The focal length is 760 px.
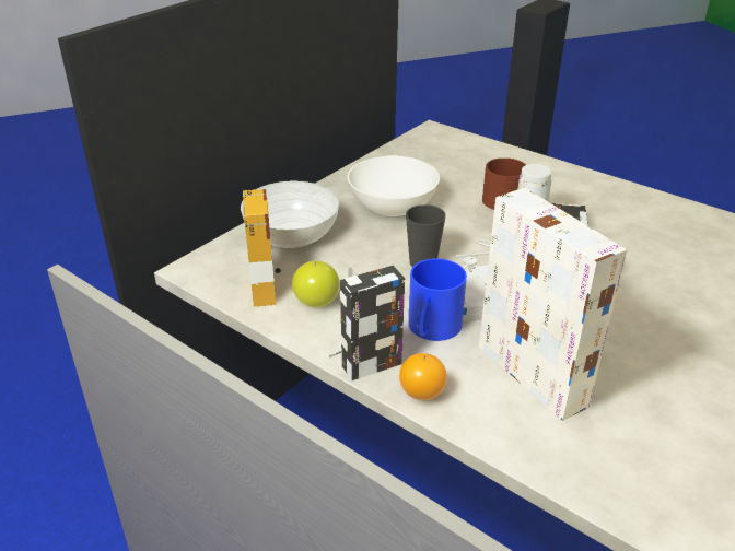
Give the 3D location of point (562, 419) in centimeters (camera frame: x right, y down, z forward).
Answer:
(28.3, 20.9, 110.9)

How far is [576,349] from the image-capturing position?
103.3 cm

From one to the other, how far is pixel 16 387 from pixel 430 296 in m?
1.490

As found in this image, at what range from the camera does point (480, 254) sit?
1.467 metres

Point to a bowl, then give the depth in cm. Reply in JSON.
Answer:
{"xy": [393, 184], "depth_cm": 166.5}

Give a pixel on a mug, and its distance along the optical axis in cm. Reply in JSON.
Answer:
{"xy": [436, 305], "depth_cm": 121.5}

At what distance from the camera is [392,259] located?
145.5 cm

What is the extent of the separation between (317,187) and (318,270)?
30.9cm

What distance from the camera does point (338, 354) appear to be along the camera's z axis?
1.228 meters

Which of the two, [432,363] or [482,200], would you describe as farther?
[482,200]

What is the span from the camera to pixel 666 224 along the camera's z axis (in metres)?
1.561

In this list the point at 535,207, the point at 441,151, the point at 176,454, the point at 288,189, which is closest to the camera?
the point at 535,207

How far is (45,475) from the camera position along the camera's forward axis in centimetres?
189.7

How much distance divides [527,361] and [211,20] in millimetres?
882

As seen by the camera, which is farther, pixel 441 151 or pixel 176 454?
pixel 441 151

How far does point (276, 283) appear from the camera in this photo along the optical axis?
1.389 meters

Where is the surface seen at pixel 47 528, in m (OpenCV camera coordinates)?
(-0.756, 0.599, 1.767)

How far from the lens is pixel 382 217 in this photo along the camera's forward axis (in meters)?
1.585

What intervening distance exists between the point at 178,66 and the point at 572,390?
928 mm
